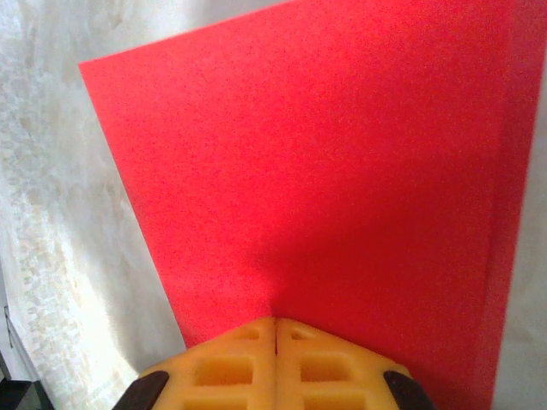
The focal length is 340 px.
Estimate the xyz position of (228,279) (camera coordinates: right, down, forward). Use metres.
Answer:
(-0.013, 0.022, 0.099)

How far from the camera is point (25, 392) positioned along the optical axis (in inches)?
5.50

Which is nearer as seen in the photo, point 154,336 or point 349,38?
point 349,38

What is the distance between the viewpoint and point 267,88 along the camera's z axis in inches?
3.00

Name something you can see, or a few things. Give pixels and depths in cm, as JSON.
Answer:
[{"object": "sheet", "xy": [325, 171], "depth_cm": 7.3}]

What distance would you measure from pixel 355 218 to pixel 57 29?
8.17 inches

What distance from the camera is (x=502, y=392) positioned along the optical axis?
0.198 feet

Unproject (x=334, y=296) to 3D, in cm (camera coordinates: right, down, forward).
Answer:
(1.4, 2.1, 7.9)

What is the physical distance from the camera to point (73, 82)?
0.183 meters

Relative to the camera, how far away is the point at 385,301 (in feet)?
0.234

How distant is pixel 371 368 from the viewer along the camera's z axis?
0.065 m

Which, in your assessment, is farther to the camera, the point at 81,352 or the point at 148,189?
the point at 81,352

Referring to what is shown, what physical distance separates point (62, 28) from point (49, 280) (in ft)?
0.722

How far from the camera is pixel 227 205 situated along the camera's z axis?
3.65 inches

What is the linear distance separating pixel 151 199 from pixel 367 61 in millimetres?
82

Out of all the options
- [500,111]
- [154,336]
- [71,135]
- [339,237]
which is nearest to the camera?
[500,111]

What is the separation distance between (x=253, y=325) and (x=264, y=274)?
0.013 m

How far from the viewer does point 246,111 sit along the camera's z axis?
81 millimetres
